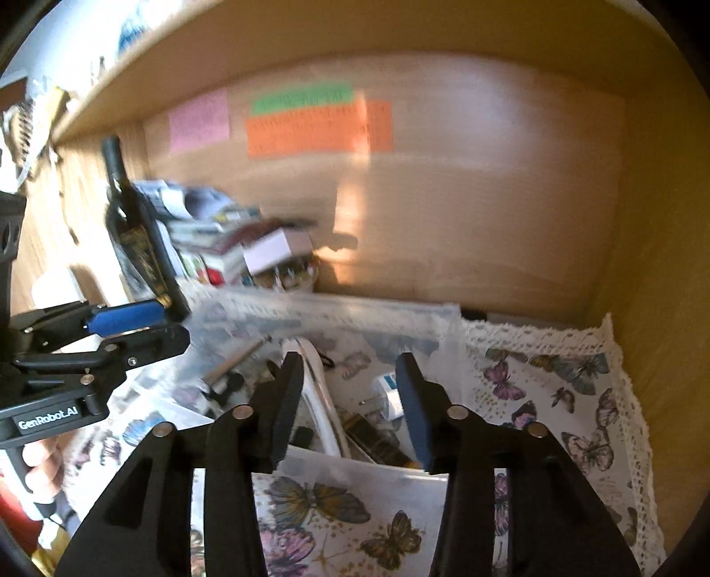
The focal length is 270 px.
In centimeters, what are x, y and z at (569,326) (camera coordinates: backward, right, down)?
(-27.0, 28.9, 4.1)

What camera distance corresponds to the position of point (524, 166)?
0.244 metres

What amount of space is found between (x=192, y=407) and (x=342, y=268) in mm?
273

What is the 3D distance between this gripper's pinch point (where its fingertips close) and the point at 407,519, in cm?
13.3

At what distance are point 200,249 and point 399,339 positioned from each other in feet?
0.890

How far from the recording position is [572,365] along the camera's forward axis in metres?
0.234

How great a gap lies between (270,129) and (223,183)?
4.81 inches

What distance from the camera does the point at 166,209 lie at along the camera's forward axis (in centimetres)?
28.8

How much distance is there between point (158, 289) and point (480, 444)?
0.369 metres

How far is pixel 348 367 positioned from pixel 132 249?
0.292m

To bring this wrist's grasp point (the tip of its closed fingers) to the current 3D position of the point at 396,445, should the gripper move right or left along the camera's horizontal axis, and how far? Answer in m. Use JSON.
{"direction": "right", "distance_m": 0.039}

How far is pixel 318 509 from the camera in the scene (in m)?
0.154

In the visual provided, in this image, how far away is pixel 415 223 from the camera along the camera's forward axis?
33.1cm

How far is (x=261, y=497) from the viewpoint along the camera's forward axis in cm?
16.0

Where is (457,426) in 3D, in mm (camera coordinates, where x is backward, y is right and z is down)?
(-70, 32, 39)

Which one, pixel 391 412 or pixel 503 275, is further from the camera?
pixel 503 275

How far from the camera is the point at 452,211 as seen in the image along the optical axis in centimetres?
30.7

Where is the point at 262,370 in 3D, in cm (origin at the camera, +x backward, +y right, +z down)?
(-27.0, -9.1, 8.0)

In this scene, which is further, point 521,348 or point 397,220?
point 397,220

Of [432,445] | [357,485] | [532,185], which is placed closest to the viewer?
[432,445]

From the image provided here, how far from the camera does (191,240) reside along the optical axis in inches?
11.89

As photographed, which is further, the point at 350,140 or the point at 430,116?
the point at 350,140

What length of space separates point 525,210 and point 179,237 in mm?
436

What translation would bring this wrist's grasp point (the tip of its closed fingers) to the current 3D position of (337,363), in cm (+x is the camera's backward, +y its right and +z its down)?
(-15.3, -1.4, 3.6)

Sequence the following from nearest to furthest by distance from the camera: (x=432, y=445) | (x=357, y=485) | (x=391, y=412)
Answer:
1. (x=432, y=445)
2. (x=357, y=485)
3. (x=391, y=412)

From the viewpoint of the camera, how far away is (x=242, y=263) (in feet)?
1.161

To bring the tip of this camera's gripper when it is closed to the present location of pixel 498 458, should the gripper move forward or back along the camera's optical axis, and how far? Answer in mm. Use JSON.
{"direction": "back", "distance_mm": 68}
